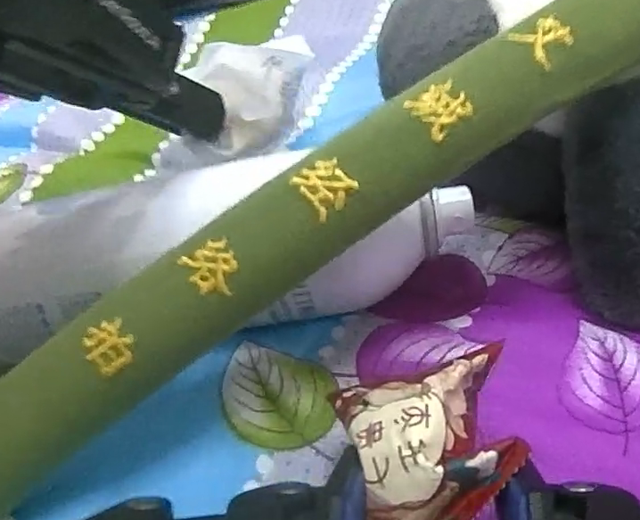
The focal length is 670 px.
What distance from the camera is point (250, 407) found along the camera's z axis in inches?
8.45

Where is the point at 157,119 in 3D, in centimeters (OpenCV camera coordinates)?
(-5.9, -5.1, 23.0)

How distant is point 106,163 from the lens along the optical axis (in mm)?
336

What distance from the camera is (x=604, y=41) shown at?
176 millimetres

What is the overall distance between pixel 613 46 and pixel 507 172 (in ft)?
0.226

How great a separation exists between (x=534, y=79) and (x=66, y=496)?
19.5 centimetres

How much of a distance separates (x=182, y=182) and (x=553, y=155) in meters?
0.128

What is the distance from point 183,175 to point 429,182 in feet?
0.309

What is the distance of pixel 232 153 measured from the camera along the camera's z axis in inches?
10.48

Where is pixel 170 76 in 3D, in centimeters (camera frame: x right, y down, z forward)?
(-4.7, -5.6, 19.4)

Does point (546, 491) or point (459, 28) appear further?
point (459, 28)

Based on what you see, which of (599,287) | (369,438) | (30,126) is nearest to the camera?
(369,438)

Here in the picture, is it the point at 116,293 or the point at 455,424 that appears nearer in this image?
the point at 455,424

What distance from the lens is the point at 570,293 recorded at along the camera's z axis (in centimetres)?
23.1

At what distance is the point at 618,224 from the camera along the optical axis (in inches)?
7.86

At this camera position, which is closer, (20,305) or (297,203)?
(297,203)

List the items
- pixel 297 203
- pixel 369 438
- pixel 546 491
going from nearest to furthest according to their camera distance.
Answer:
1. pixel 546 491
2. pixel 369 438
3. pixel 297 203

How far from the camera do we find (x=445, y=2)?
0.783 ft

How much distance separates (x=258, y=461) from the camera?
7.88 inches

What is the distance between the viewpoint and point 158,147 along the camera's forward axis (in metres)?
0.339

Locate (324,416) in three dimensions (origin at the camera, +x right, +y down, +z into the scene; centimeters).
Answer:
(0.1, 5.0, 20.9)

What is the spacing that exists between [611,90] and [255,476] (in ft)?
0.544

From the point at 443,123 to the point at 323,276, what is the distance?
68 millimetres
